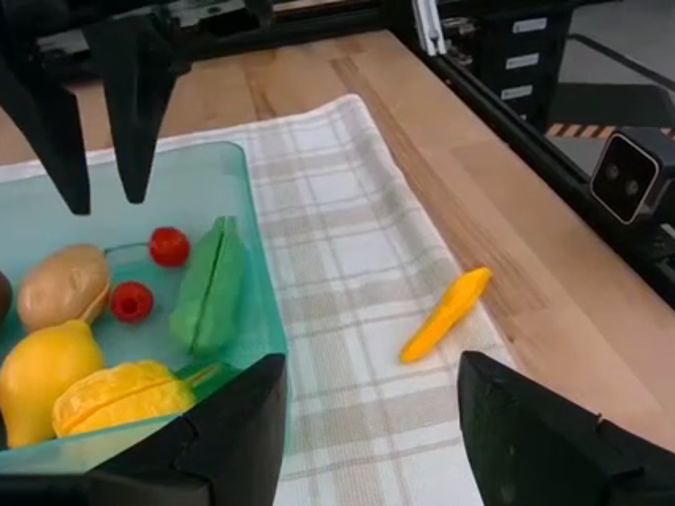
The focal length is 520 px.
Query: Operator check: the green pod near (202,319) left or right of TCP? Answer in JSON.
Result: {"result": "left"}
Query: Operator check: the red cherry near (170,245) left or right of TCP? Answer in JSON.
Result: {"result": "left"}
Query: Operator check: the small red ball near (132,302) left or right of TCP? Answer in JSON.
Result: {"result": "left"}
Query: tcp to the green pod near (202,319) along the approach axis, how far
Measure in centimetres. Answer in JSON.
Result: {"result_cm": 13.5}
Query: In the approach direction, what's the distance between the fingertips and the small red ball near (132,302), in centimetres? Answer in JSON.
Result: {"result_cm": 17.0}
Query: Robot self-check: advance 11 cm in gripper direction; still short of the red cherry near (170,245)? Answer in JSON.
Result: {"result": true}
